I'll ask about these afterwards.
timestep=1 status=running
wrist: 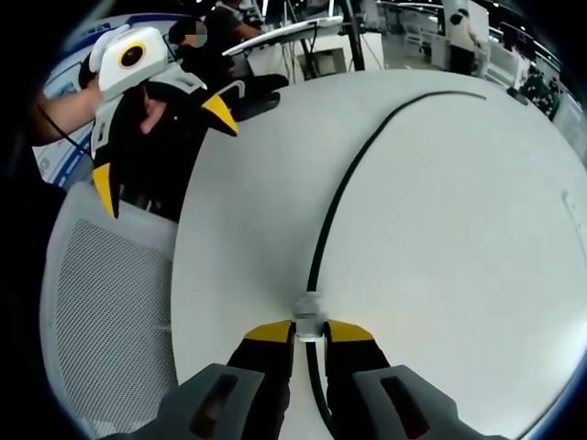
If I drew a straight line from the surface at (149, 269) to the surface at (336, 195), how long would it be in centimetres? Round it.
Roughly 25 cm
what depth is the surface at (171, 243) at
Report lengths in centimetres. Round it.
Roughly 23 cm
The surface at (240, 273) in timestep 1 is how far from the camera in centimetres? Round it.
Roughly 16 cm
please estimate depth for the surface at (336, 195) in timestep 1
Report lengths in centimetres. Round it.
Roughly 16 cm
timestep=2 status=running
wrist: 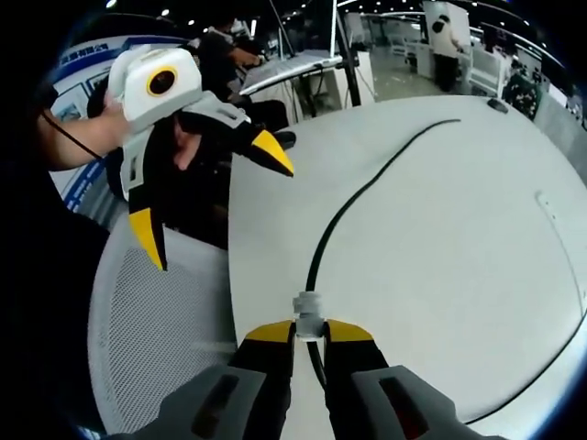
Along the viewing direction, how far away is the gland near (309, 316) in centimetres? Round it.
Roughly 11 cm
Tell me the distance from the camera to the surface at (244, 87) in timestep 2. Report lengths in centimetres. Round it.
Roughly 39 cm
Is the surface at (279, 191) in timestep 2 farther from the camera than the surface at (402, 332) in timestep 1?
Yes
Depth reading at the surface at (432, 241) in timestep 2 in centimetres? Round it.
Roughly 20 cm
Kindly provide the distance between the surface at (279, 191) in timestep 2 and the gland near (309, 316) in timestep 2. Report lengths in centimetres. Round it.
Roughly 25 cm
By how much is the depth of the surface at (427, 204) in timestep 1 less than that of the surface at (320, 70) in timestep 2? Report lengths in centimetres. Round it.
21 cm
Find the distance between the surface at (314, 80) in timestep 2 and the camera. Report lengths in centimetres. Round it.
Roughly 177 cm
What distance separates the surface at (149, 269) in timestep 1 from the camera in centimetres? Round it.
Roughly 19 cm
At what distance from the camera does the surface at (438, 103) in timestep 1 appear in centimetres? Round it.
Roughly 22 cm
